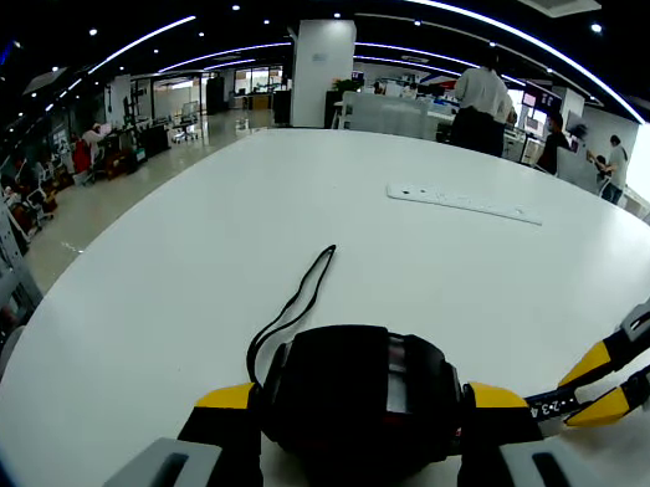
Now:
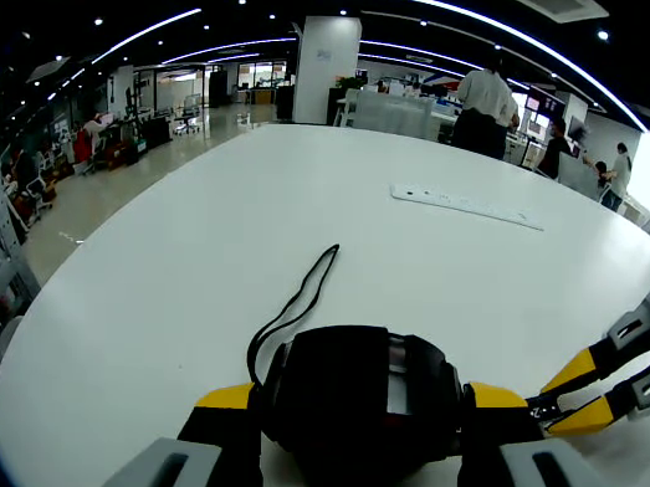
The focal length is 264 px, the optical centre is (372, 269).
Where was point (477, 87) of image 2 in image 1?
[474, 85]
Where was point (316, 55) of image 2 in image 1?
[311, 59]
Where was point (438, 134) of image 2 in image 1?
[436, 134]
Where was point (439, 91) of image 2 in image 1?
[436, 90]
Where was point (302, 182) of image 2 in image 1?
[300, 184]
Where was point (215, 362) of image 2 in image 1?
[215, 364]
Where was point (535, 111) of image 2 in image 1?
[531, 107]
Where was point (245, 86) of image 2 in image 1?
[242, 92]
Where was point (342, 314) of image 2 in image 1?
[341, 314]
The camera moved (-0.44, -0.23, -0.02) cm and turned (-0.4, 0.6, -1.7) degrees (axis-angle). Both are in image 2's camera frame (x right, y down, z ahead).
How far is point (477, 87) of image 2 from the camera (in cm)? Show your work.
Match in image 1: (474, 85)
Lens distortion: too large to triangulate
Estimated depth: about 181.6 cm
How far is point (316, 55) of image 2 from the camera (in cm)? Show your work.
Match in image 1: (311, 59)
Lens distortion: too large to triangulate
Estimated depth: about 385.6 cm
